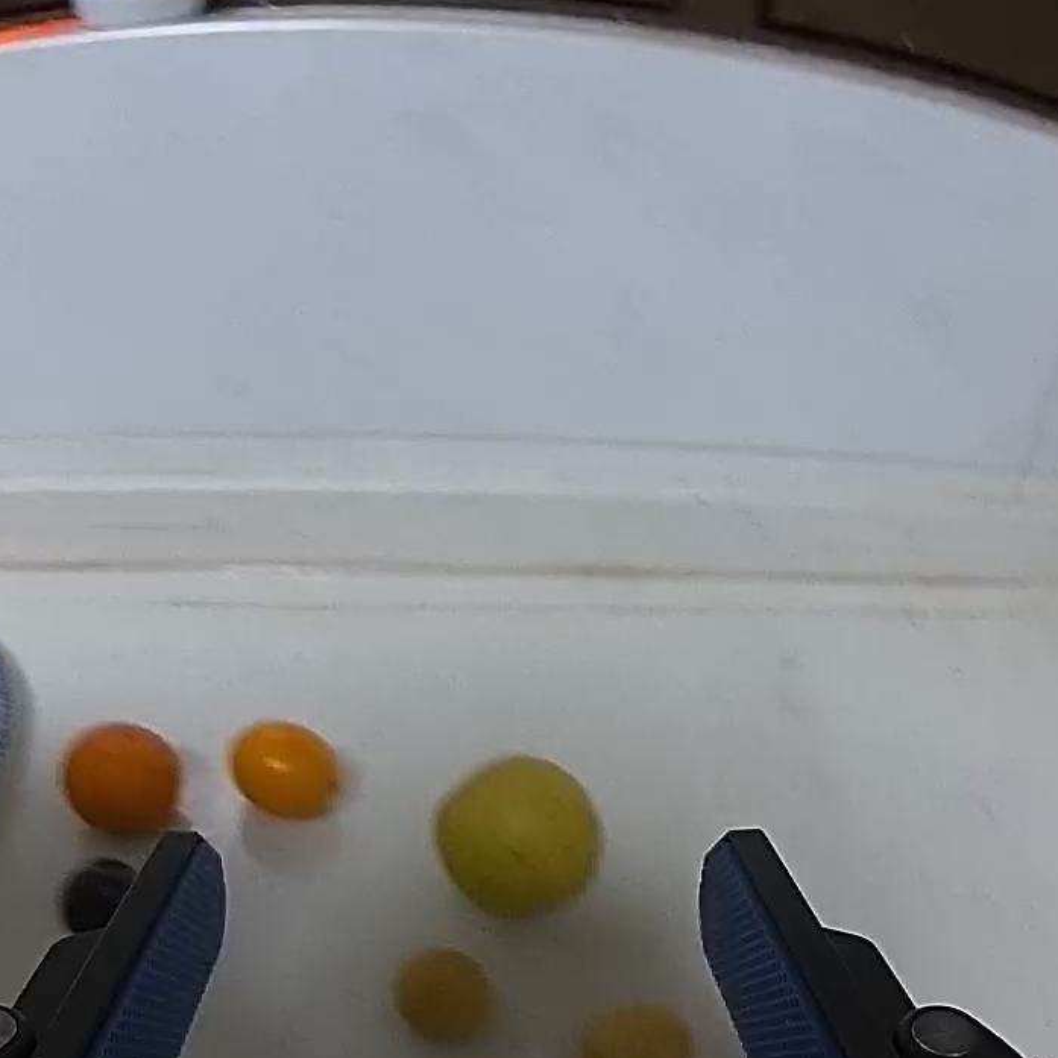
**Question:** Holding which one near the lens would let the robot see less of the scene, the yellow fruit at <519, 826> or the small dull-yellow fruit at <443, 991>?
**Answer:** the yellow fruit

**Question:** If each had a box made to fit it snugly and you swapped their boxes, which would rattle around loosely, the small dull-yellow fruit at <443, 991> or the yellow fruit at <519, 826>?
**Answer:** the small dull-yellow fruit

